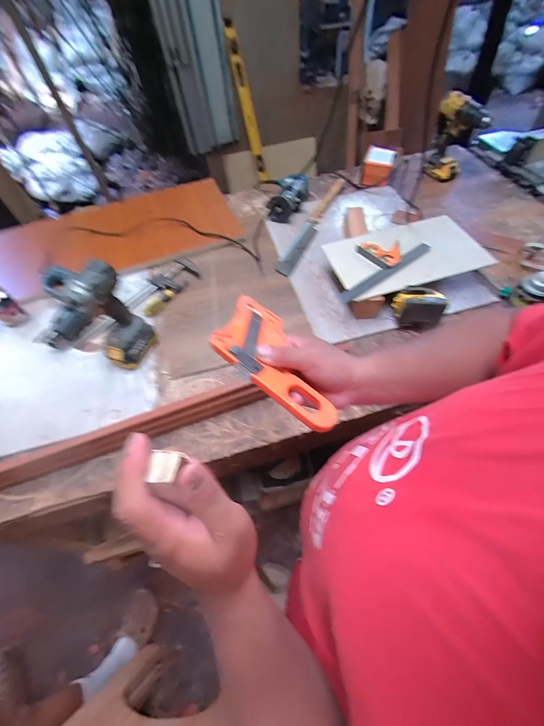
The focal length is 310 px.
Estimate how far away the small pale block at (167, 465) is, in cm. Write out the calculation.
Endpoints: (149, 460), (188, 460)
Physical size ~ 2.5 cm
Apparent size = 188 - 149 = 39 px
Depth = focal length * physical size / apparent size = 310 * 2.5 / 39 = 19.9 cm
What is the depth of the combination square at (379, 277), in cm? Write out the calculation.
Endpoints: (341, 300), (429, 246)
Physical size ~ 26.0 cm
Apparent size = sqrt((429 - 341)**2 + (300 - 246)**2) = 103 px
Depth = focal length * physical size / apparent size = 310 * 26.0 / 103 = 78.3 cm
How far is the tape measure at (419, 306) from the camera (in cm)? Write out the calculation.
Endpoints: (390, 305), (448, 305)
Physical size ~ 13.8 cm
Apparent size = 448 - 390 = 58 px
Depth = focal length * physical size / apparent size = 310 * 13.8 / 58 = 73.8 cm
